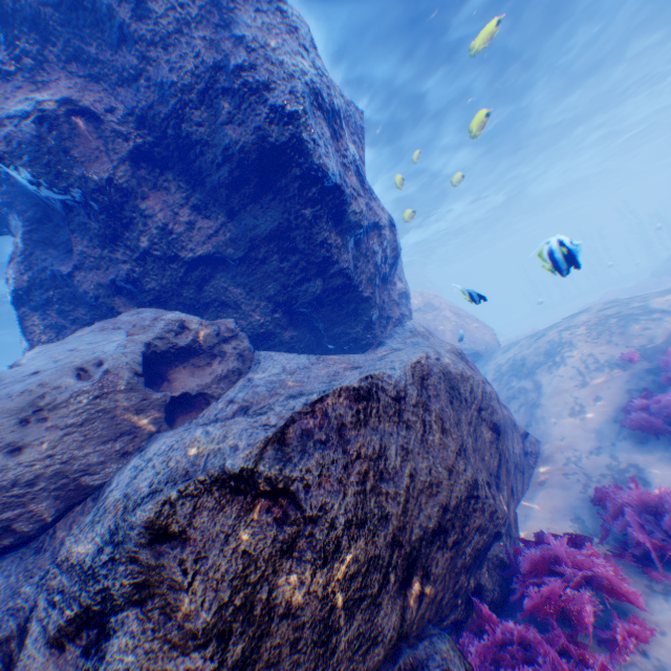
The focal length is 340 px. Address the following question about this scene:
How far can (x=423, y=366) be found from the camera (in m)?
3.79

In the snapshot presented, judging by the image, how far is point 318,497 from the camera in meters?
2.23

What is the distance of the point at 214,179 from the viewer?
5141mm

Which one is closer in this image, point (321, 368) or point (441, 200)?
point (321, 368)

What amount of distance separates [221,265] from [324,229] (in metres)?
1.86

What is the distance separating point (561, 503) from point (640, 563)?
1536 millimetres

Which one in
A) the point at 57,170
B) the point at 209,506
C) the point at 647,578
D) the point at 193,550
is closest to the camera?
the point at 193,550

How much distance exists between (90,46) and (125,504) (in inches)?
226

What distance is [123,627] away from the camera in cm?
176

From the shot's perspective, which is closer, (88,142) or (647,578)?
(647,578)

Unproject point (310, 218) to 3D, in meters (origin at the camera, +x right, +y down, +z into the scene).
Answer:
(-0.39, -1.87, 5.36)

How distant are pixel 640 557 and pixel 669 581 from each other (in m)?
0.34

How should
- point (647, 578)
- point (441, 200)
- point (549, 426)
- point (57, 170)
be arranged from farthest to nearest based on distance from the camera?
1. point (441, 200)
2. point (549, 426)
3. point (57, 170)
4. point (647, 578)

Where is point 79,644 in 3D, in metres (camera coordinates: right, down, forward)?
(-1.34, 1.62, 1.76)

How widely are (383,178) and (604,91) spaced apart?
49.6 feet

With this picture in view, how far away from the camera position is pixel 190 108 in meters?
4.65

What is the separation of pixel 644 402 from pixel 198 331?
765cm

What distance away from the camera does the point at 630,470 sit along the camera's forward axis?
555 centimetres

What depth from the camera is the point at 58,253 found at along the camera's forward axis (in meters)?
5.11

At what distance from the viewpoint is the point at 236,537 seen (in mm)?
1980

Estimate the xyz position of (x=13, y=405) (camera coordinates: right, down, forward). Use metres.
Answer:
(-3.13, 0.68, 3.26)

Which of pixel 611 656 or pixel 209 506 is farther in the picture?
pixel 611 656

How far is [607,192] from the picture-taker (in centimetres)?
5375
